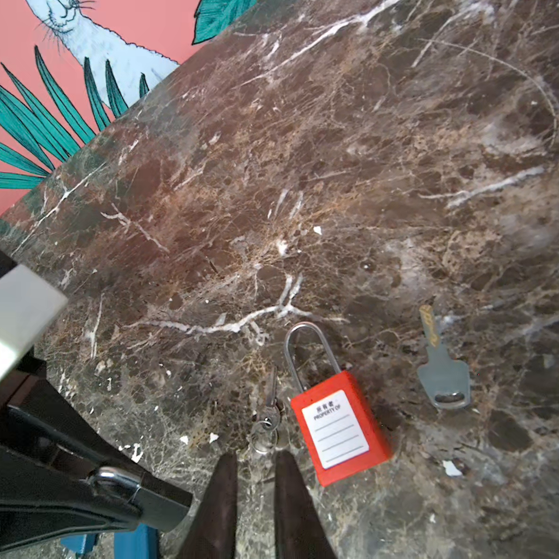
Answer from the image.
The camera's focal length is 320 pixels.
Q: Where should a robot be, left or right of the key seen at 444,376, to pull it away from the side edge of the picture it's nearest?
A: Left.
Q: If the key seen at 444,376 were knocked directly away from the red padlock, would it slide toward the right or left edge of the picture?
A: Right.
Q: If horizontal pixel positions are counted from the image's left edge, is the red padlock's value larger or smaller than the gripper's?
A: Larger.
